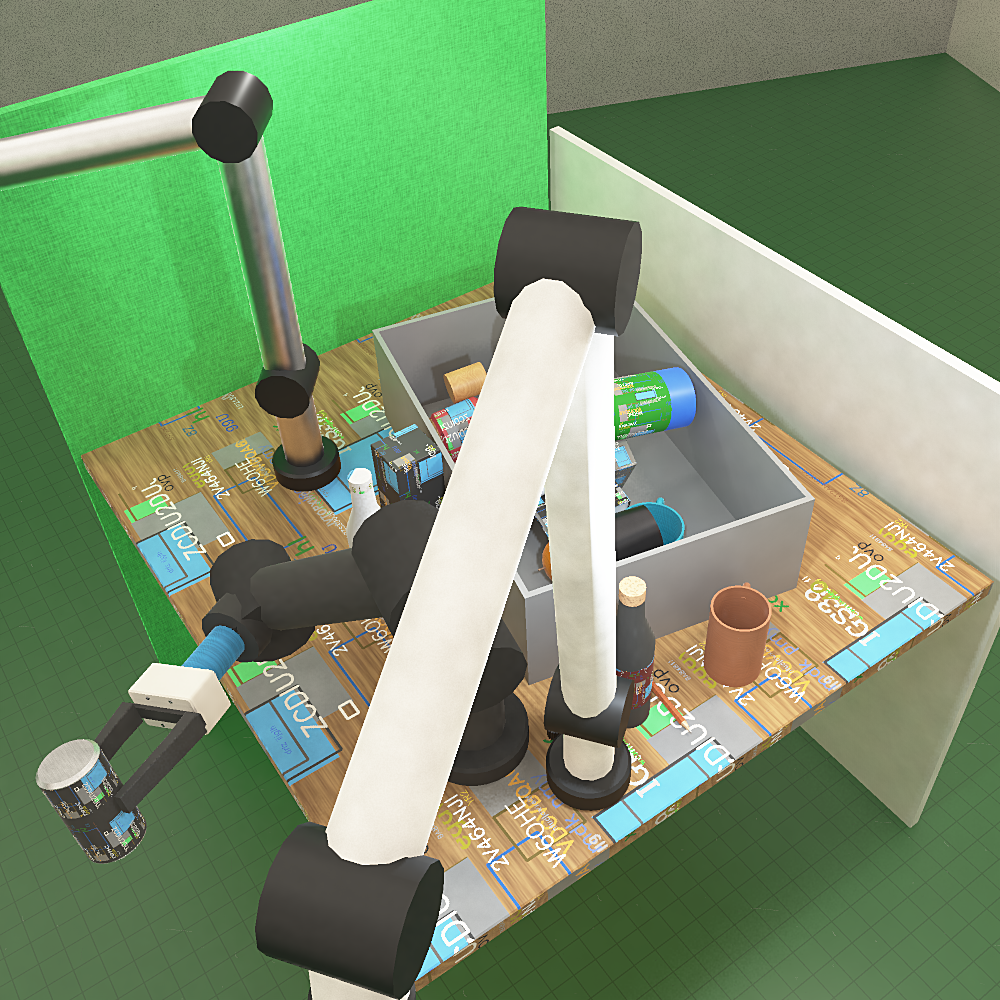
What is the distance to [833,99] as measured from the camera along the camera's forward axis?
4.097m

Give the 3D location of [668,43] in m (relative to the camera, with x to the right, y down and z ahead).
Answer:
(0.616, -1.669, 4.046)

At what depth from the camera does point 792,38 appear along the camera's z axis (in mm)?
4150

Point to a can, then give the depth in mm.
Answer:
(90, 801), 1100 mm

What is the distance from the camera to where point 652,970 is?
5.998 feet

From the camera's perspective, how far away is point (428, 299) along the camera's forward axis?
2030 mm

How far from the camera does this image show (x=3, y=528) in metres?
2.655

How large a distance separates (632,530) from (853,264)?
2.220 m

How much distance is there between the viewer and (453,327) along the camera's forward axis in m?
1.757

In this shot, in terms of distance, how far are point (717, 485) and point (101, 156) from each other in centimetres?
94.4

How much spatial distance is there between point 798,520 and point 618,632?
1.037 feet

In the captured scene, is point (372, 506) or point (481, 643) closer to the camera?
point (481, 643)

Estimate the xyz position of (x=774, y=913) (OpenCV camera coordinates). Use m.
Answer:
(0.468, 0.706, 1.888)

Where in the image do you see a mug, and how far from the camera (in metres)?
(733, 646), 1.351 metres

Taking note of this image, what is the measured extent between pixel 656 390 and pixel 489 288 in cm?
62.5

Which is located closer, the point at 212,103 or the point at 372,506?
the point at 212,103

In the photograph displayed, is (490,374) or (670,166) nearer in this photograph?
(490,374)

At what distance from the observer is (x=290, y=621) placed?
1.274 meters

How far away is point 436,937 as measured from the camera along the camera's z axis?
119.0 centimetres
